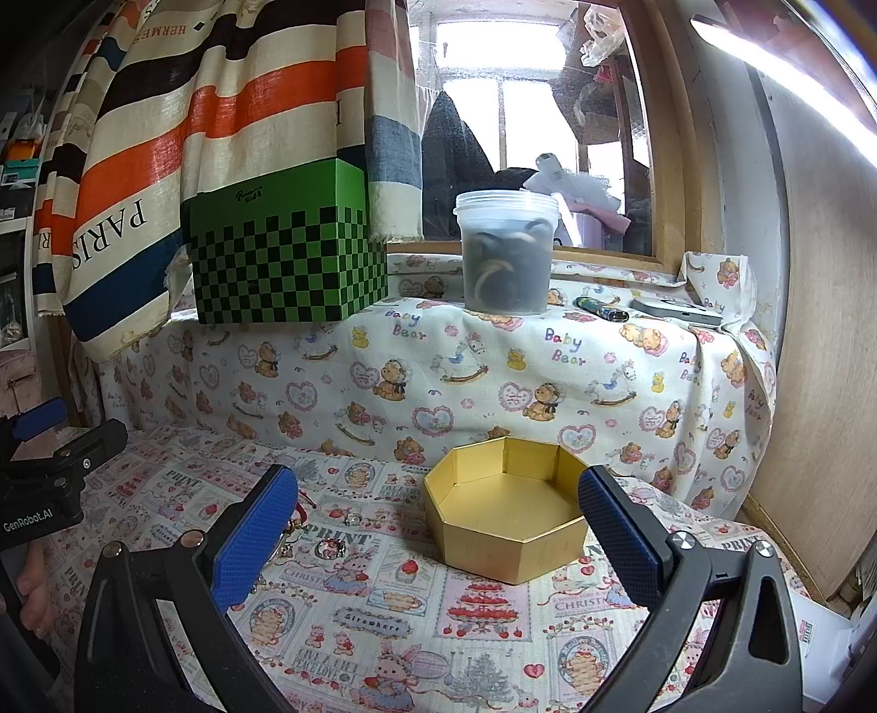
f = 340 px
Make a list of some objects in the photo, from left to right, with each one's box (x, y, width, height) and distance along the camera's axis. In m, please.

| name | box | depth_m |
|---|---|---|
| green checkered box | [187, 159, 200, 165] | 0.239 |
| gold octagonal box | [424, 437, 164, 148] | 0.243 |
| clear plastic bucket | [454, 190, 106, 125] | 0.252 |

